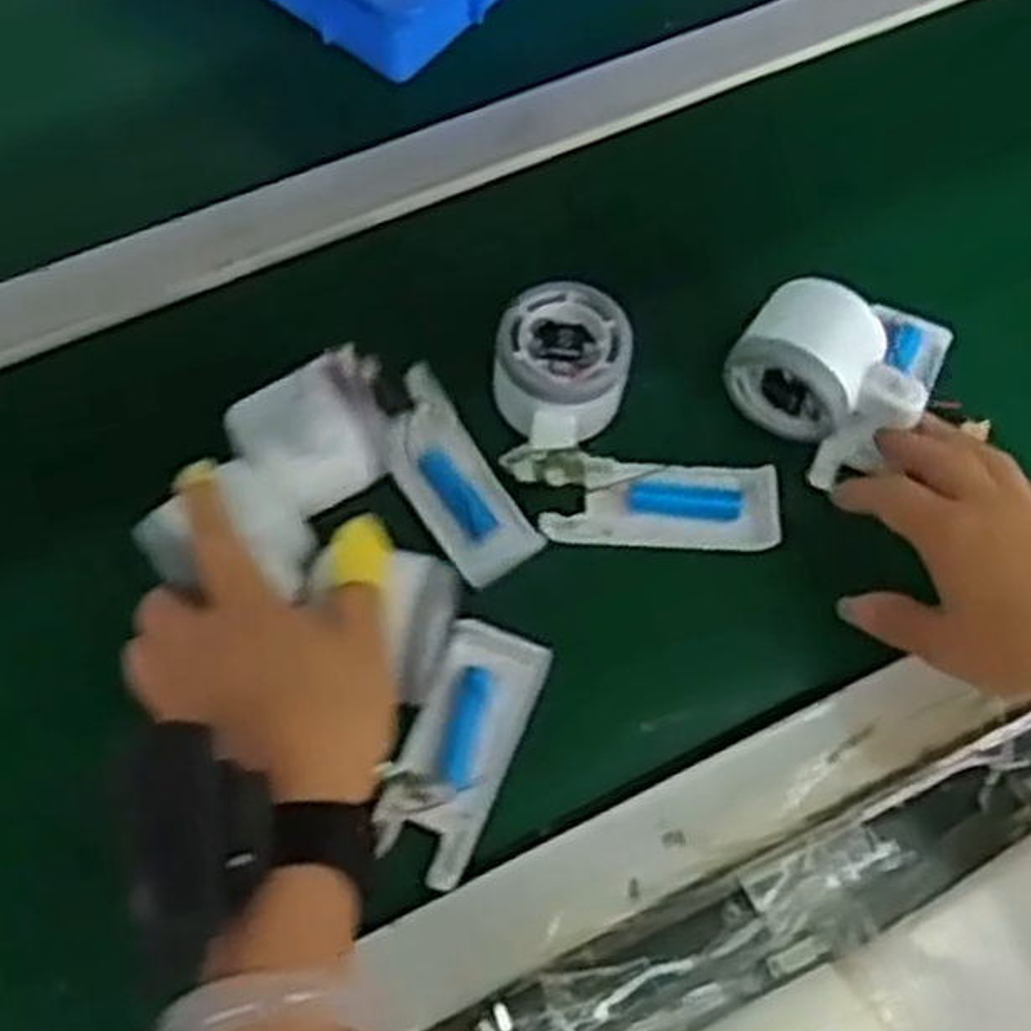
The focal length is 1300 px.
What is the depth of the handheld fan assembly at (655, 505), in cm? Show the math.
Opposite edges: (520, 294), (764, 552)
Physical size ≈ 15.6 cm
Size in pixels = √((764 − 520)² + (552 − 294)²) = 355 px
Distance from the camera = focal length × physical size ÷ size in pixels = 1300 × 15.6 ÷ 355 = 57.1 cm
